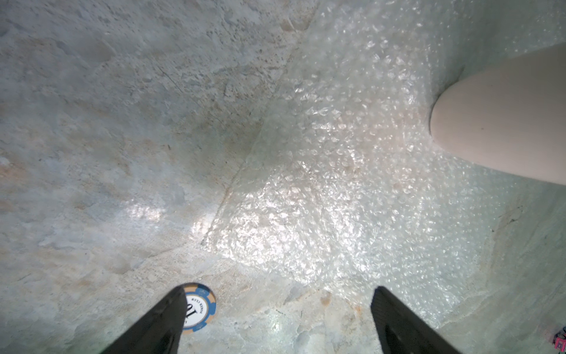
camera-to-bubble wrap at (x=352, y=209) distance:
18 cm
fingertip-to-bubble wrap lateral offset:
right 7 cm
